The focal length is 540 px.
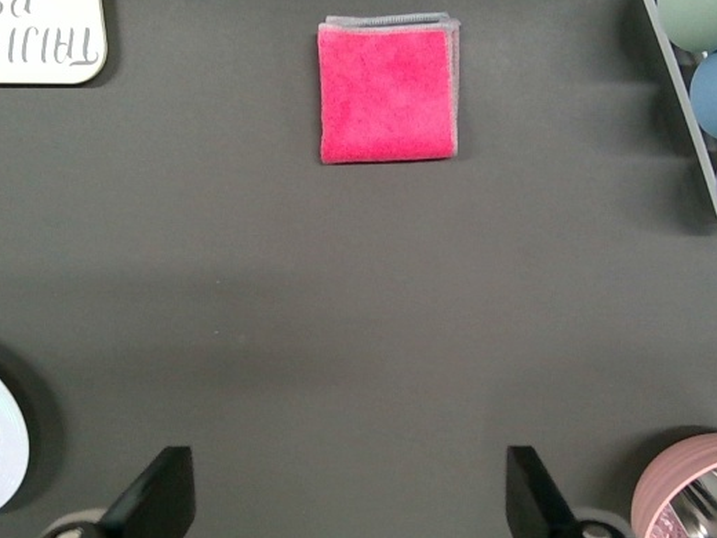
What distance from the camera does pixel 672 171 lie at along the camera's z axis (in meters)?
0.483

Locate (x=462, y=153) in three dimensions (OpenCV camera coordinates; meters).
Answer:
(0.095, -0.105, 0.485)

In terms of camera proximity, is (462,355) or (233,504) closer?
(462,355)

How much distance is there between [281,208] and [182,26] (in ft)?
0.584

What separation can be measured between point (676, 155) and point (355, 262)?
0.313 metres

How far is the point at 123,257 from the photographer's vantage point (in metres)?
0.518

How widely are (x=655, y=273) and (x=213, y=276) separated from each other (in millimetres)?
427

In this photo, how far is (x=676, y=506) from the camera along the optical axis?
520mm

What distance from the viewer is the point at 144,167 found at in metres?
0.498

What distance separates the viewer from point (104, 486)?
1.890 ft

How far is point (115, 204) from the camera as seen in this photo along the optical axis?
1.664ft

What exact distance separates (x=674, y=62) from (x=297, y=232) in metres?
0.364

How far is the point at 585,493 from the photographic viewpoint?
21.91 inches

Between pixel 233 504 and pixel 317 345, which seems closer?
pixel 317 345

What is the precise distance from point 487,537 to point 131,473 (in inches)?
15.38

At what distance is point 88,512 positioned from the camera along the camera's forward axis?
1.902ft

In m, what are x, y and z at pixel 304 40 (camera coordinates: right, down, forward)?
(-0.047, -0.199, 0.469)

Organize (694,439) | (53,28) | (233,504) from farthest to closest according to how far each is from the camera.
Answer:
1. (233,504)
2. (694,439)
3. (53,28)

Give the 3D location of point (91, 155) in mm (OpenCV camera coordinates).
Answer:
(-245, -105, 498)

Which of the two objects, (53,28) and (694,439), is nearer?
(53,28)

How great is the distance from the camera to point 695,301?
1.669 feet

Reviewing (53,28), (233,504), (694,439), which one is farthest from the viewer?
(233,504)

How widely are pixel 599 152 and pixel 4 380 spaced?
627mm
